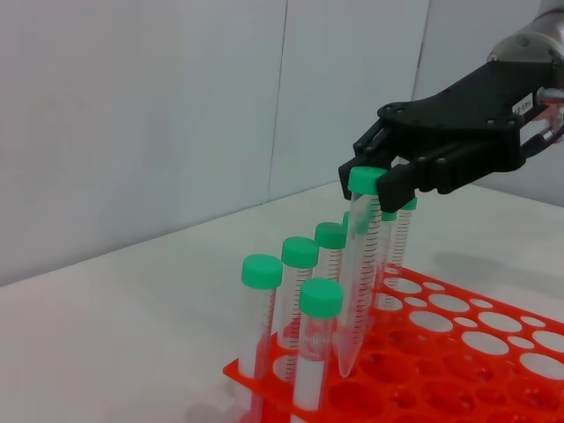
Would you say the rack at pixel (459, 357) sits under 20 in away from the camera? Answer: Yes
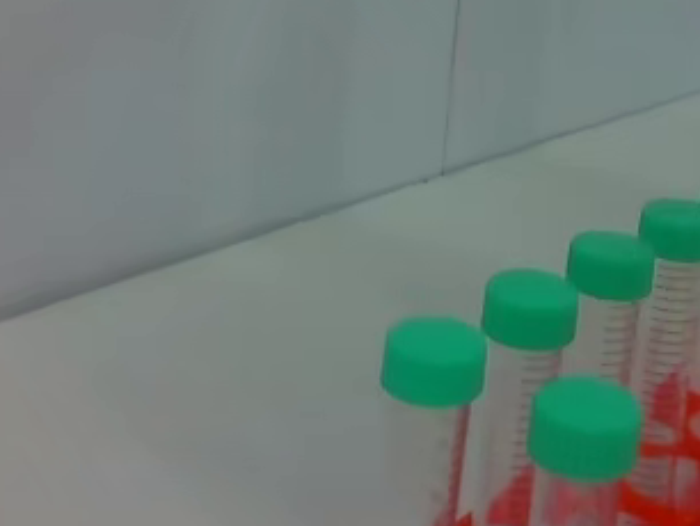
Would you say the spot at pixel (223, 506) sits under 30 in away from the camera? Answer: Yes
